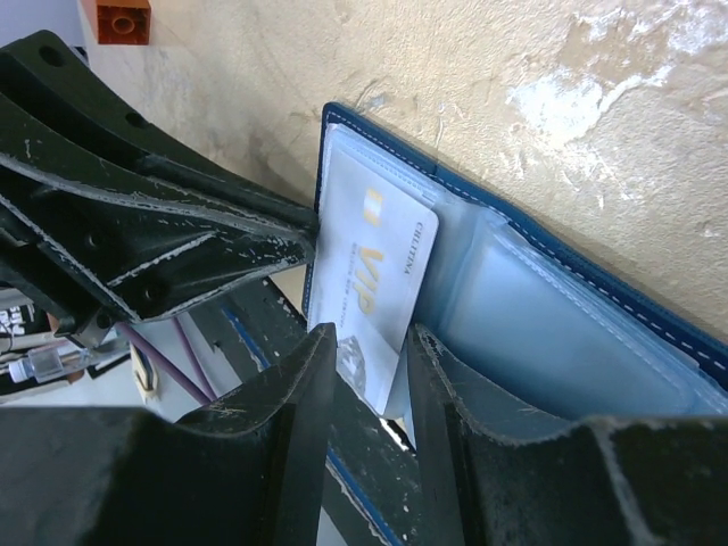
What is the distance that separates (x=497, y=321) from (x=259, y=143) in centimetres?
15.4

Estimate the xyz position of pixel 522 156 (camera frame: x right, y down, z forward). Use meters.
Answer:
(0.037, -0.031, 0.110)

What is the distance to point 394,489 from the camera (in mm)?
203

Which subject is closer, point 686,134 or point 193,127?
point 686,134

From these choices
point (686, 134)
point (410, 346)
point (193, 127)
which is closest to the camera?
point (686, 134)

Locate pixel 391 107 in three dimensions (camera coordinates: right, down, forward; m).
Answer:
(0.006, -0.055, 0.141)

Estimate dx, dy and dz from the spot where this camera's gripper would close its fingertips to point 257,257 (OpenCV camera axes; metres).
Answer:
(-0.041, -0.026, 0.013)

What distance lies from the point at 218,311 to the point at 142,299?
0.156 metres

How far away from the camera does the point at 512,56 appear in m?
0.105

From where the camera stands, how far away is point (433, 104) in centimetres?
12.8

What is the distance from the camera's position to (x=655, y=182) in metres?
0.089

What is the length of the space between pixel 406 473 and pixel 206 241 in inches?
4.98

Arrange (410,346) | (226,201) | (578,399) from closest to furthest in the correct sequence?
(578,399)
(410,346)
(226,201)

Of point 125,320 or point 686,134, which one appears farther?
point 125,320

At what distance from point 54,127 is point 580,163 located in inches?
6.89

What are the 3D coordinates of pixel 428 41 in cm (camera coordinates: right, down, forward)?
(1.5, -6.6, 12.3)

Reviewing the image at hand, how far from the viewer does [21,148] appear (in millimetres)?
134

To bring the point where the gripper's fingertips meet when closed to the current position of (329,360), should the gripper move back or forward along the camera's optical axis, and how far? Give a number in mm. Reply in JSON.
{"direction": "back", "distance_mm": 23}

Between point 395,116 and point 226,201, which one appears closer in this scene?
point 395,116

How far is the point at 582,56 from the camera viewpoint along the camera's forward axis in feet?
0.305

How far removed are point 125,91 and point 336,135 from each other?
0.339 metres

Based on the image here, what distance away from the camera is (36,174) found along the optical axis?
13.4 cm

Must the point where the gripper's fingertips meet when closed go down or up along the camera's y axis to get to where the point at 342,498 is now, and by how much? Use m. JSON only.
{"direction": "down", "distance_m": 0.101}

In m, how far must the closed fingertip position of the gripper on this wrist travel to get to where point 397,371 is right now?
0.020

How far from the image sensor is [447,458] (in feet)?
0.229

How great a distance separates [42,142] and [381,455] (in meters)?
0.176

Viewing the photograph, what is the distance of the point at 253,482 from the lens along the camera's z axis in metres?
0.056
